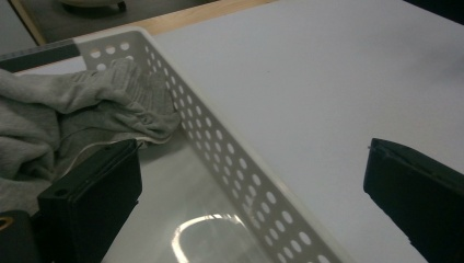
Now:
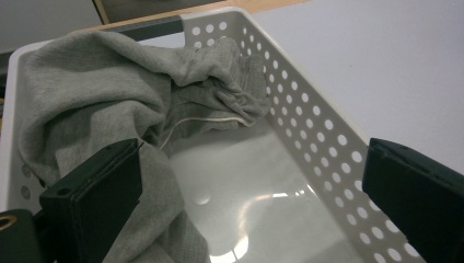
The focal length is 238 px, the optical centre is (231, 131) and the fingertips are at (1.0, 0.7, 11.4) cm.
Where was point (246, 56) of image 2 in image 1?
[150, 74]
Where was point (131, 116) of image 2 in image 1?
out of view
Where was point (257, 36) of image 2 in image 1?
[156, 54]
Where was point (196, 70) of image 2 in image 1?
[82, 96]
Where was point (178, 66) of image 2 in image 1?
[59, 93]
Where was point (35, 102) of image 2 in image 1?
out of view
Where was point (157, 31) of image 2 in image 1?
[47, 57]
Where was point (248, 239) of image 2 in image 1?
out of view
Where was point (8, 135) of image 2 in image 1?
out of view
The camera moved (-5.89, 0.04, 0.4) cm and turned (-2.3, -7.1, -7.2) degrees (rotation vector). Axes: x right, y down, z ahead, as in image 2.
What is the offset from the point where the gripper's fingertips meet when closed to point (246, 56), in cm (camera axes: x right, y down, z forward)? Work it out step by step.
Same point in image 1: (150, 74)
Lens distortion: small
With the camera's turn undone = (150, 74) rotated by (2.3, 7.1, 7.2) degrees = (189, 58)
Parallax in x = 189 − 246 = -57 px
Pixels from centre = 189 − 231 = -42 px
Depth = (focal length × move right − pixels from centre × move ahead) / parallax = (238 × (-5.89) − (-42) × 0.4) / (-57) = (-1401.82 − (-16.8)) / (-57) = -1385.02 / (-57) = 24.3 cm
Right of the camera = (x − centre x) × depth / focal length = (246 − 231) × 24.3 / 238 = 1.5 cm
Down from the camera = (y − centre y) × depth / focal length = (56 − 131) × 24.3 / 238 = -7.7 cm
Offset = (right, down, depth) − fingertips = (1.5, -7.7, 24.3) − (1.0, 0.7, 11.4) = (0.5, -8.4, 12.9) cm
Is that point where the fingertips would close? no
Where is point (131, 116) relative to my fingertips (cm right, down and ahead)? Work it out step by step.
Same point in image 1: out of view, so can't triangulate
Depth ≈ 14.7 cm
Right of the camera = (x − centre x) × depth / focal length = (131 − 231) × 14.7 / 238 = -6.2 cm
Down from the camera = (y − centre y) × depth / focal length = (116 − 131) × 14.7 / 238 = -0.9 cm
Offset = (right, down, depth) − fingertips = (-6.2, -0.9, 14.7) − (1.0, 0.7, 11.4) = (-7.2, -1.6, 3.3) cm
Is that point where the fingertips would close? no
